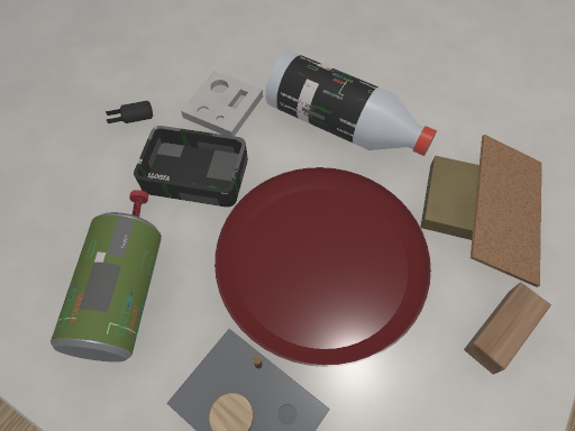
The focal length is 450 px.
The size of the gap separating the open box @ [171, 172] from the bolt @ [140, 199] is 5 mm.
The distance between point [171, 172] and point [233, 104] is 118 mm.
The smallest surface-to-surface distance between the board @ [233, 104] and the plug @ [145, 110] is 35 mm.
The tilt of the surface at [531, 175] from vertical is 71°.
